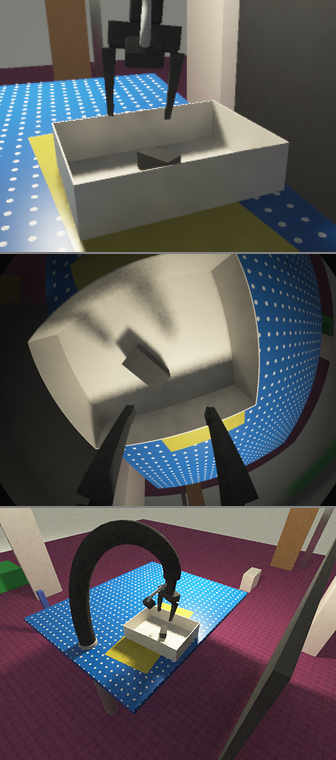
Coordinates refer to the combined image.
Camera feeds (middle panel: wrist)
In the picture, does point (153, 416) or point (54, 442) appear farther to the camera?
point (54, 442)

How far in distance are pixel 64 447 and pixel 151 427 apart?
0.520 metres

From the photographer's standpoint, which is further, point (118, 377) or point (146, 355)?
point (118, 377)

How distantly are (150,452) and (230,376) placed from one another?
31.2 centimetres

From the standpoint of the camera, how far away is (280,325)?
7.40 inches

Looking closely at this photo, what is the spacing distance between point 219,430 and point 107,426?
0.798 ft

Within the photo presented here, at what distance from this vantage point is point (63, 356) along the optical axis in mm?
175

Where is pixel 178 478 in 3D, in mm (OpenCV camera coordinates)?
(52, 474, 456)

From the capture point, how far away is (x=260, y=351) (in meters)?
0.215

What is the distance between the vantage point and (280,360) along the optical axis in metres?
0.228

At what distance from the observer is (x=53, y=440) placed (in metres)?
0.314

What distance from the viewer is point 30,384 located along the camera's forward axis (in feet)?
0.868

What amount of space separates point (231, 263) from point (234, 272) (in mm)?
13

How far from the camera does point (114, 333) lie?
18.0 centimetres

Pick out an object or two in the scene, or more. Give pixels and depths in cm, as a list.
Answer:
- block [147, 367]: 17.6 cm
- bin [171, 324]: 18.2 cm

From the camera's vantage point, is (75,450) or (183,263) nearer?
(183,263)

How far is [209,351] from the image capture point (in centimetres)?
20.6

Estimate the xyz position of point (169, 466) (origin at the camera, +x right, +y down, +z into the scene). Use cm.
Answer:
(0.7, 32.0, 37.9)
